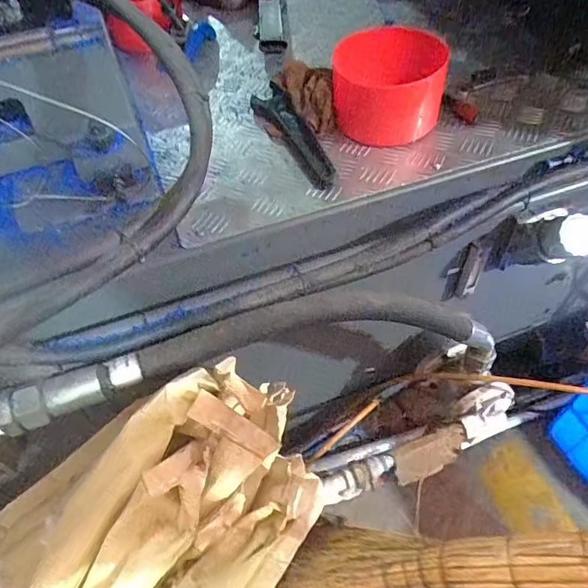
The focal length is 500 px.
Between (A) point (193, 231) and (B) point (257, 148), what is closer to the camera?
(A) point (193, 231)

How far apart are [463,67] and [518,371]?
0.902 meters

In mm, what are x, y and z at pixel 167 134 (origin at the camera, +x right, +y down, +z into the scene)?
(-213, -268, 835)

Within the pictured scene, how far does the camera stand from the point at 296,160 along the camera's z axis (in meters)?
0.766

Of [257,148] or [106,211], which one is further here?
[257,148]

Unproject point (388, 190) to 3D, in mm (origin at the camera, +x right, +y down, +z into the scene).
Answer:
(141, -154, 738)

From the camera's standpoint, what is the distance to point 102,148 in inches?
27.77

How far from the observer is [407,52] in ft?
2.886

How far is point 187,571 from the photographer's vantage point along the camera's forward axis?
1.651ft

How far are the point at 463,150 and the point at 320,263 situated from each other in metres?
0.307

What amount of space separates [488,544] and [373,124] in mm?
679

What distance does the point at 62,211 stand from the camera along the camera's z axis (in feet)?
2.327

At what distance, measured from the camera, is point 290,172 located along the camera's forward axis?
0.754 m

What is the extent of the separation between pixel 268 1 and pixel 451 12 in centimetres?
43.1

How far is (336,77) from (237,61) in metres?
0.305

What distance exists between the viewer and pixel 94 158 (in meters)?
0.708

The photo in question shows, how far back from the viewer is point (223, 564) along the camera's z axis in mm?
497

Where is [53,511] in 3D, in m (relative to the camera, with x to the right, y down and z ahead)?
(-0.345, 0.311, 0.711)

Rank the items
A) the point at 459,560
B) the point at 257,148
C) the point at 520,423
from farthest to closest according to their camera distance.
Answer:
the point at 520,423 → the point at 257,148 → the point at 459,560

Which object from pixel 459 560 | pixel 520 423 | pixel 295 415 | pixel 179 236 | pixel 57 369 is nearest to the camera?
pixel 459 560

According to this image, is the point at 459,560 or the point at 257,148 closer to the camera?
the point at 459,560

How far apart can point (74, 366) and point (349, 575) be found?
407mm

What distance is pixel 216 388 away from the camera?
52.7 cm
